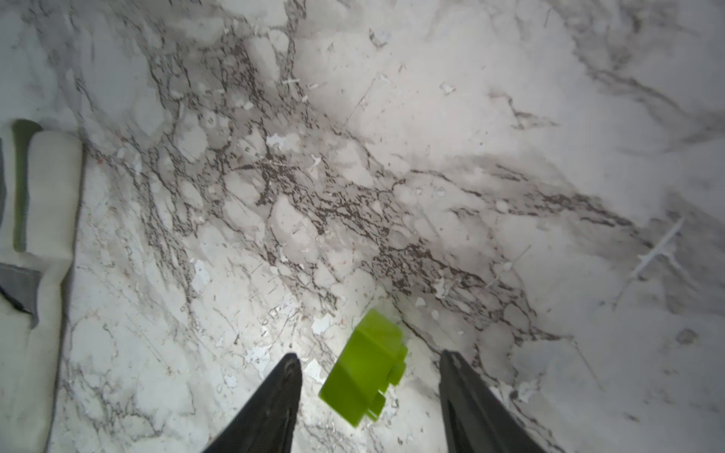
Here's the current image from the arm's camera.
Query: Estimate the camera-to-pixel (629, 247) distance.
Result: 109 mm
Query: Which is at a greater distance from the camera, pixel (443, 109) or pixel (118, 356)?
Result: Pixel (118, 356)
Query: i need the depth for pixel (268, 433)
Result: 71 mm
